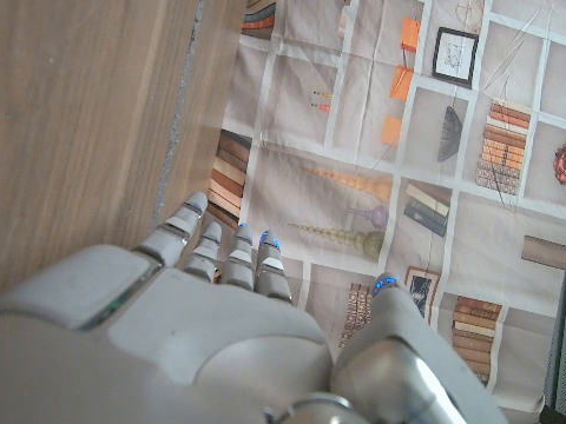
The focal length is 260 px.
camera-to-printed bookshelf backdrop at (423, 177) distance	0.585m
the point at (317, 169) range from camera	0.556m
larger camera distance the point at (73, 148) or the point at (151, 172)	The point at (151, 172)
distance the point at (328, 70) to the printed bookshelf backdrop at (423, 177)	0.294m
